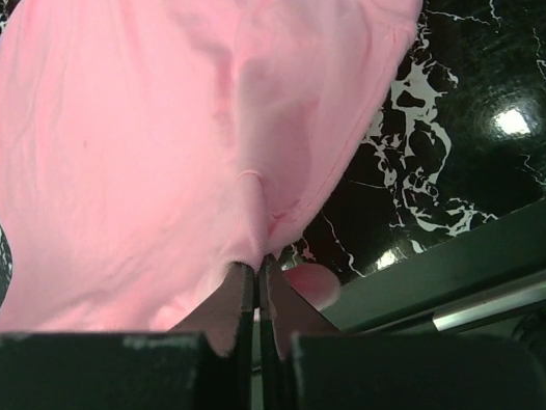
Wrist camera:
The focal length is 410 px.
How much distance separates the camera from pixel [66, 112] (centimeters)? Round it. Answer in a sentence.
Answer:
From the look of it, pixel [66, 112] is 45 cm from the camera.
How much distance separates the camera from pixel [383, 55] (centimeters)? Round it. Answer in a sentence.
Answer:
From the look of it, pixel [383, 55] is 24 cm from the camera.
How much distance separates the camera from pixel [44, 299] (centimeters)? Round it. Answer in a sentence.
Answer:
From the look of it, pixel [44, 299] is 52 cm from the camera.
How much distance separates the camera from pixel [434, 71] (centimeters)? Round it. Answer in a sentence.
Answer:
From the look of it, pixel [434, 71] is 25 cm from the camera.
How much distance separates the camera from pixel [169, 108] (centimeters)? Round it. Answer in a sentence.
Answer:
From the look of it, pixel [169, 108] is 36 cm from the camera.
